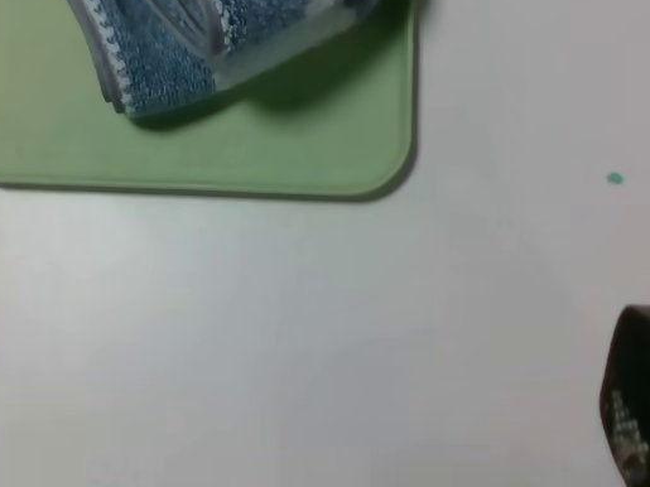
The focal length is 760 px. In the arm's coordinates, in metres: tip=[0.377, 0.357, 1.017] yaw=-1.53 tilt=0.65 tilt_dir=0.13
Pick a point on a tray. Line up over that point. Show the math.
Tray: at (34, 134)
Where the gripper would land: (296, 380)
Error right in the picture ~ -0.145 m
Error up in the picture ~ 0.136 m
Picture right, in the arm's axes = (cos(yaw), sin(yaw)) = (cos(-1.53), sin(-1.53)) = (0.041, -0.999)
Picture up, in the arm's axes = (-sin(yaw), cos(yaw)) = (0.999, 0.041)
Move = error right * picture right + error up * picture up = -0.145 * (0.041, -0.999) + 0.136 * (0.999, 0.041) = (0.130, 0.150) m
New position = tip + move = (0.377, 0.357) + (0.130, 0.150) = (0.507, 0.507) m
Length of the move = sqrt(0.130**2 + 0.150**2) = 0.198 m
Lined up already (within 0.02 m)? 0.198 >= 0.02, so no
